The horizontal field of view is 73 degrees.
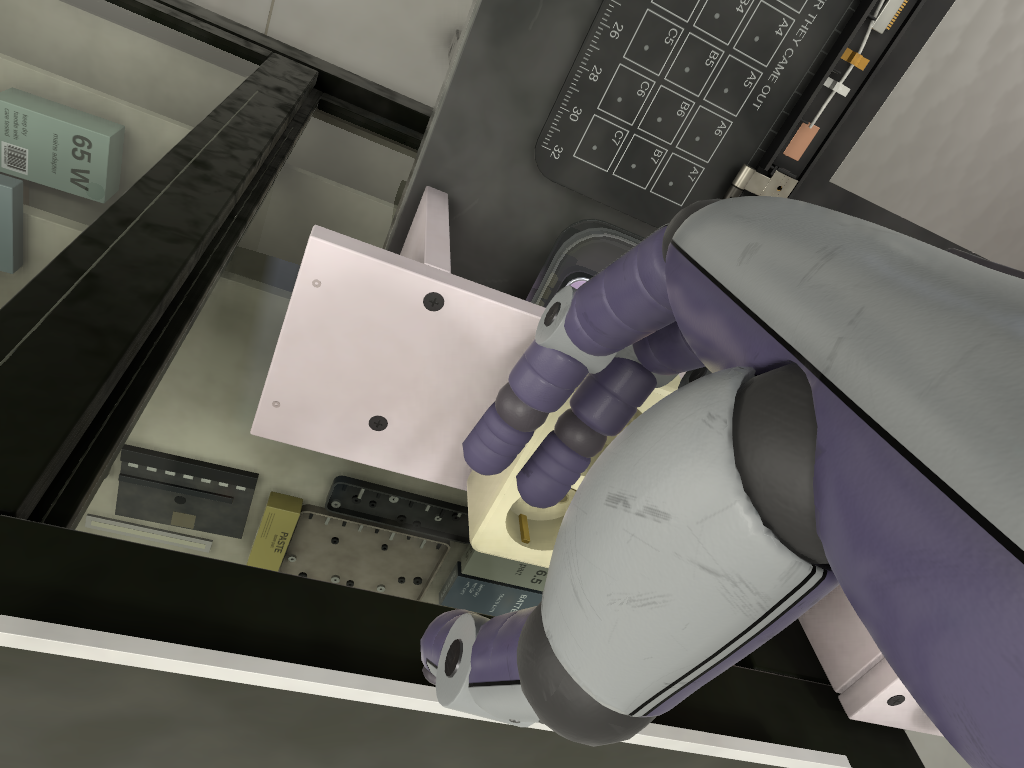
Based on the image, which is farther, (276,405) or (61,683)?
(276,405)

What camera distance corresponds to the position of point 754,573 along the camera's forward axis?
80 millimetres

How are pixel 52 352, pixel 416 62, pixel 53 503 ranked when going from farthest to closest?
pixel 416 62 → pixel 52 352 → pixel 53 503

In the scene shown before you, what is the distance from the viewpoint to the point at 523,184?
356 millimetres

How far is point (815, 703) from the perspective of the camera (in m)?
0.346

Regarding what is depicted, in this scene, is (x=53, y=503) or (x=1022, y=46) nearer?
(x=53, y=503)

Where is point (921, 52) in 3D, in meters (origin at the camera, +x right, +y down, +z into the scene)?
(0.196, -0.159, 0.330)

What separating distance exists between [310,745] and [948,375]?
0.240 meters

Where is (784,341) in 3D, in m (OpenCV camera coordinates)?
(0.033, -0.005, 0.085)

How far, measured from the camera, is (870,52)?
12.91 inches

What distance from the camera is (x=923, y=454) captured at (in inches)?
2.38

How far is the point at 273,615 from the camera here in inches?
10.19

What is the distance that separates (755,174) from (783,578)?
31.6cm

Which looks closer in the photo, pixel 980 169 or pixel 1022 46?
pixel 1022 46

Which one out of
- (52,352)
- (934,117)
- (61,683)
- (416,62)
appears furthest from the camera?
(416,62)

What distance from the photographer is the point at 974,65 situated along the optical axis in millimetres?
336

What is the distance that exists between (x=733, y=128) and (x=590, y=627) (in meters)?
0.315

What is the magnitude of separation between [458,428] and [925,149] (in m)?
0.283

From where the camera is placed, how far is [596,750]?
255 mm

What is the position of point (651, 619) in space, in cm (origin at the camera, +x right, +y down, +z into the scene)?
(1.8, 3.0, 8.8)

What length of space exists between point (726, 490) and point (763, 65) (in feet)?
1.033

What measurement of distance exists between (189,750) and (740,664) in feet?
0.855

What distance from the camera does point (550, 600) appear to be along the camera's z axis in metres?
0.103
